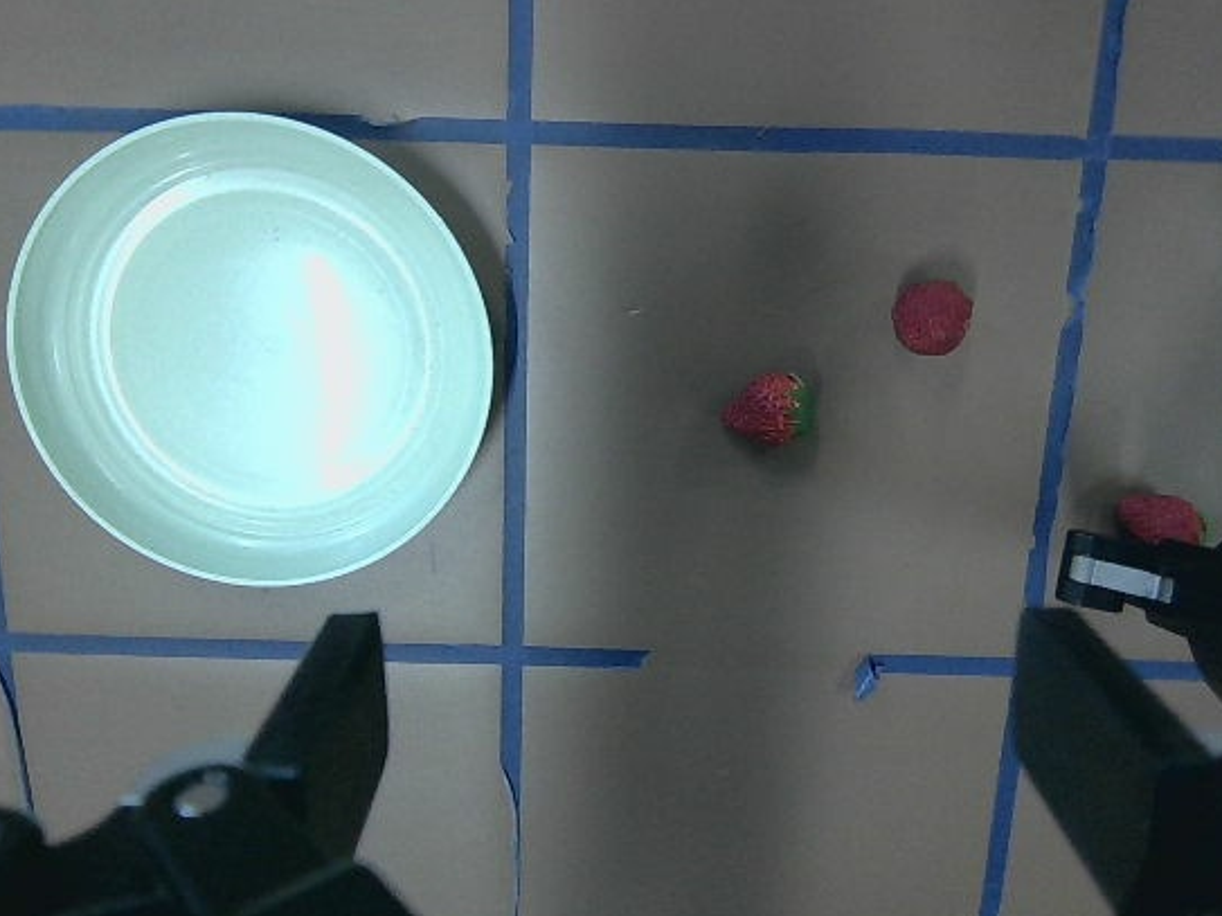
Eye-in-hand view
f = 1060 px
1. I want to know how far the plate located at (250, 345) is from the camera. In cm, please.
44.3
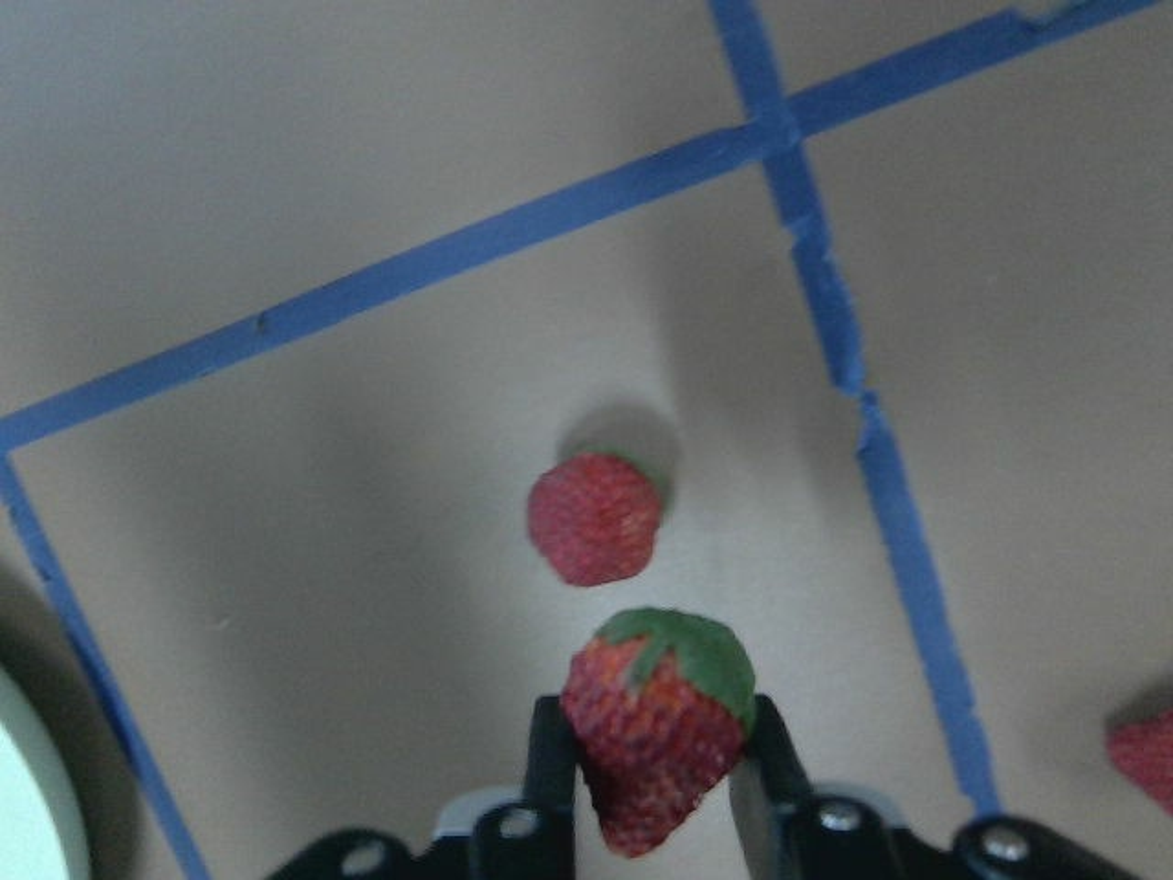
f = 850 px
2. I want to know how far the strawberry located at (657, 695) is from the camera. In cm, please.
13.6
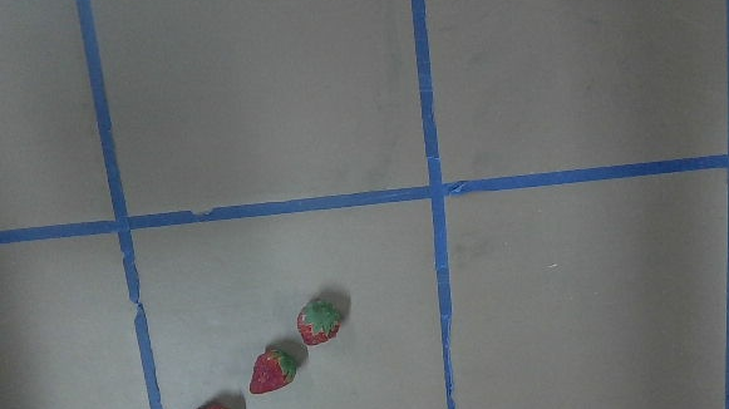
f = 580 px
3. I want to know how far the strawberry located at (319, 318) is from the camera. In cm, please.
44.9
